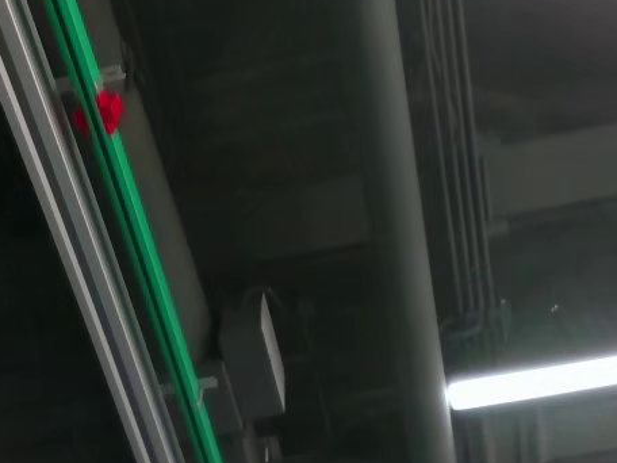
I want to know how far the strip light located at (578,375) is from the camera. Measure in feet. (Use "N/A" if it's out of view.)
8.7 feet from the camera.
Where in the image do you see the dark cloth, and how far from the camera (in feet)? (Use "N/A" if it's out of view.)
N/A
